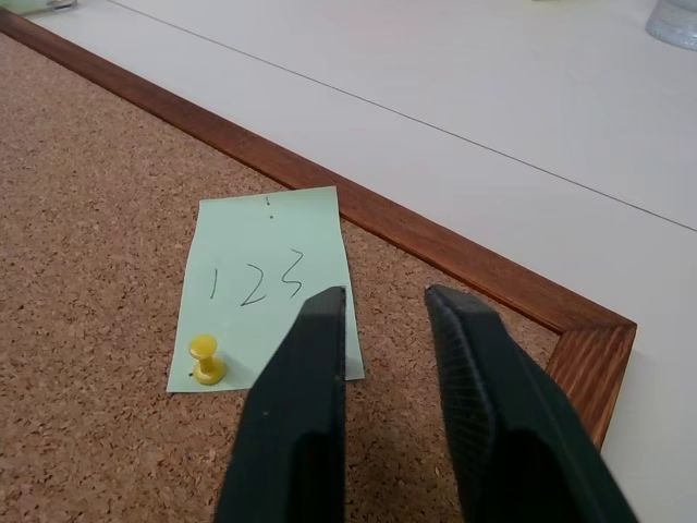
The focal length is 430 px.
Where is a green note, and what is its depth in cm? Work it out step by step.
Position in the image: (267, 286)
Endpoints: (180, 297), (351, 282)
Span in the image = sqrt((351 - 180)^2 + (297 - 282)^2) = 172 px
True span: about 5.1 cm
Depth = focal length * true span / span in the image = 430 * 5.1 / 172 = 12.8 cm
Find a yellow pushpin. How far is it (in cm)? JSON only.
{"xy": [205, 357], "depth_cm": 10.1}
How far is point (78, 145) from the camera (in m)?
0.175
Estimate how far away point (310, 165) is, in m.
0.173
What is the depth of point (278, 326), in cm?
12.1
